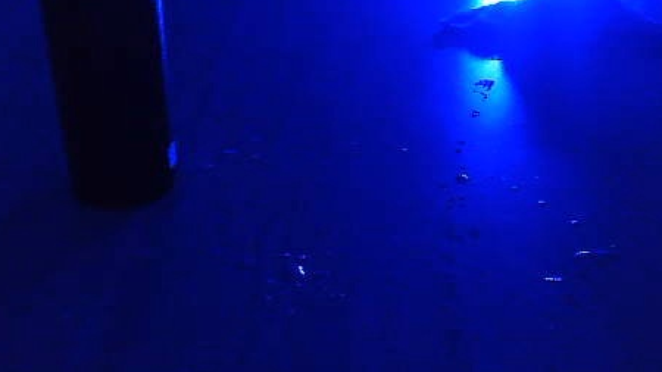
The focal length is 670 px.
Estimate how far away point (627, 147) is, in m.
0.481
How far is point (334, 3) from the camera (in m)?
0.793
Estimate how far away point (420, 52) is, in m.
0.649
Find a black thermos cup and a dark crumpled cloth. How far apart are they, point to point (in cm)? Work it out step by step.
Black thermos cup: pixel (100, 21), depth ≈ 35.0 cm
Dark crumpled cloth: pixel (558, 13), depth ≈ 70.4 cm
Difference in the image plane ≈ 38.2 cm
Depth difference = 70.4 - 35.0 = 35.4 cm
Total distance = sqrt(difference in the image plane^2 + depth difference^2) = sqrt(38.2^2 + 35.4^2) = 52.1 cm
